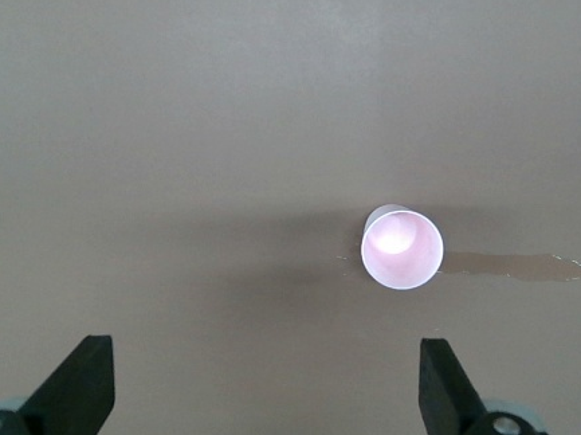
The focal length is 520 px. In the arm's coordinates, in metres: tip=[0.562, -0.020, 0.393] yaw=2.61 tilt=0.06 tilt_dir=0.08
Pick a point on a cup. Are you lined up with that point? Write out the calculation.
Cup: pixel (400, 245)
Spot straight below the gripper: (310, 165)
Offset right in the image ≈ 0.096 m
Offset up in the image ≈ -0.086 m
Image right, in the arm's axes = (cos(yaw), sin(yaw)) = (cos(2.61), sin(2.61)) = (-0.862, 0.507)
Image up, in the arm's axes = (-sin(yaw), cos(yaw)) = (-0.507, -0.862)
Move = offset right * image right + offset up * image up = 0.096 * (-0.862, 0.507) + (-0.086) * (-0.507, -0.862) = (-0.039, 0.123) m
Goal = tip + move = (0.562, -0.020) + (-0.039, 0.123) = (0.523, 0.103) m
Distance to move = sqrt((-0.039)^2 + 0.123^2) = 0.129 m
Lined up (within 0.02 m)? 0.129 >= 0.02, so no
